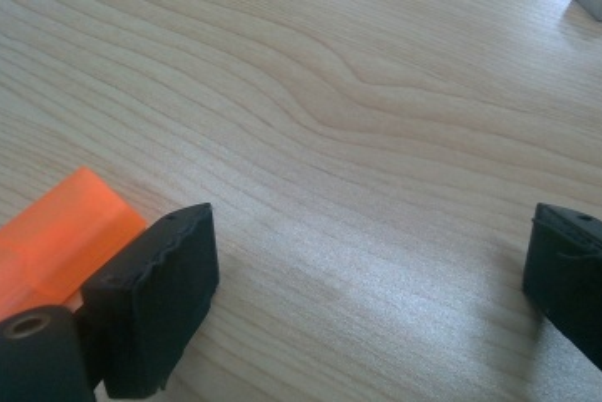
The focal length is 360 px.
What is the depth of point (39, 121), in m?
0.13
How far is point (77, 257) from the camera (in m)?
0.09
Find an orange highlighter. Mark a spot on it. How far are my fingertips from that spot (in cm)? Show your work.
Where the fingertips would meet: at (367, 228), depth ≈ 11.2 cm
Orange highlighter: at (56, 240), depth ≈ 8.9 cm
Forward = object depth - fingertip depth = 8.9 - 11.2 = -2.3 cm
Right of the fingertips ≈ -7.9 cm
Down from the fingertips ≈ 0.1 cm
Straight-line distance = sqrt(forward^2 + right^2 + down^2) = sqrt((-2.3)^2 + (-7.9)^2 + 0.1^2) = 8.2 cm
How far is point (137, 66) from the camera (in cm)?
14.0
